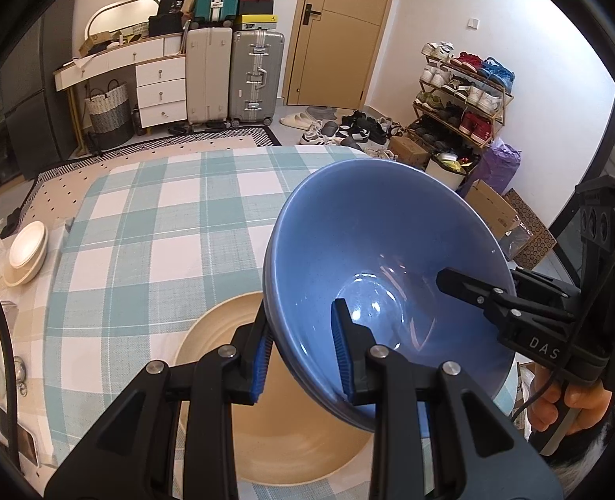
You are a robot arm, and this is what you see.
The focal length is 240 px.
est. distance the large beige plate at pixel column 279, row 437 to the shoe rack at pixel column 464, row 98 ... 2.2 meters
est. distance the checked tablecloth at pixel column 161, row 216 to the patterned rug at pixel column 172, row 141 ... 1.8 meters
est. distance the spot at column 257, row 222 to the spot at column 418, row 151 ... 1.9 meters
